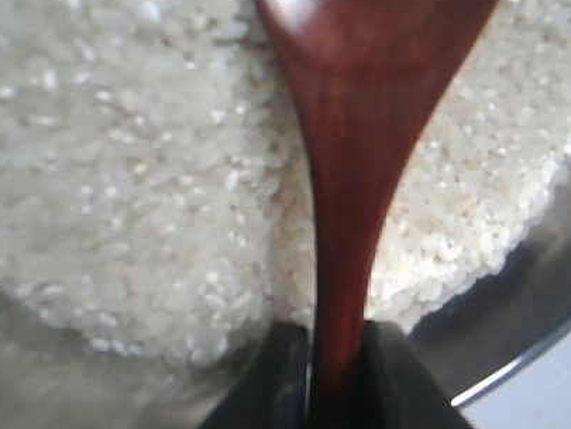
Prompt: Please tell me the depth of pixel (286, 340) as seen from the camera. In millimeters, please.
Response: 107 millimeters from the camera.

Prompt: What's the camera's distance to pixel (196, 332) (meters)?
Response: I'd estimate 0.128 meters.

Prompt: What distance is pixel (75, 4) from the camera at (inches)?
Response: About 3.6 inches.

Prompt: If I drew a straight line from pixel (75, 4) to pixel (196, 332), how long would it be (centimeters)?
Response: About 6.1 centimeters.

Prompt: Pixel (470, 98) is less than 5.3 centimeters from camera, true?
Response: no

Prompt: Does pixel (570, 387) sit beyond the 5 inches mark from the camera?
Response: yes

